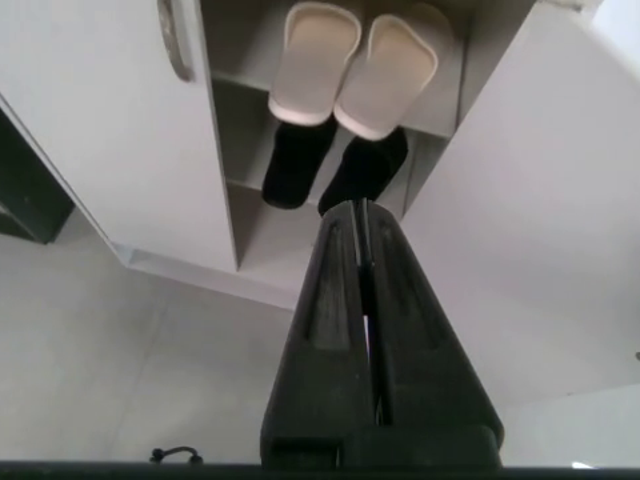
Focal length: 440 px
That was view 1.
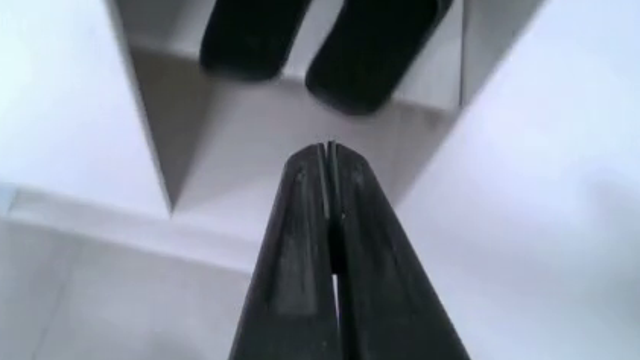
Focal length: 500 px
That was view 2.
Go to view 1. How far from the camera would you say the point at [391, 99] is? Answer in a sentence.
The point at [391, 99] lies at roughly 0.529 m from the camera.

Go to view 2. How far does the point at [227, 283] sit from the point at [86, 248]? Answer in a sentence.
The segment joining the point at [86, 248] and the point at [227, 283] has a length of 0.244 m.

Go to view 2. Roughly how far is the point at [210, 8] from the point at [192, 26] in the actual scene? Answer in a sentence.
The distance separating the point at [210, 8] and the point at [192, 26] is roughly 0.029 m.

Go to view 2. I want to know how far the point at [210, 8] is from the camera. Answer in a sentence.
The estimated depth of the point at [210, 8] from the camera is 0.512 m.

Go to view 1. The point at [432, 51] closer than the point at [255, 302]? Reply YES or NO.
YES

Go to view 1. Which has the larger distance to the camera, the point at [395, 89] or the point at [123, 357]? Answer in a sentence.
From the camera's viewpoint, the farther of the point at [395, 89] and the point at [123, 357] is the point at [123, 357].

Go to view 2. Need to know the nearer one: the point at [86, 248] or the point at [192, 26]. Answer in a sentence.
Comparing the point at [86, 248] and the point at [192, 26], the smaller distance from the camera belongs to the point at [192, 26].

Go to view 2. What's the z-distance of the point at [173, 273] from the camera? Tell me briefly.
The point at [173, 273] is at a depth of 0.803 m.

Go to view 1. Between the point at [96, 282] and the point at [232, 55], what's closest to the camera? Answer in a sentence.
Comparing the point at [96, 282] and the point at [232, 55], the smaller distance from the camera belongs to the point at [232, 55].

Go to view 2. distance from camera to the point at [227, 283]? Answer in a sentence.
The point at [227, 283] appears at a camera distance of 0.807 m.

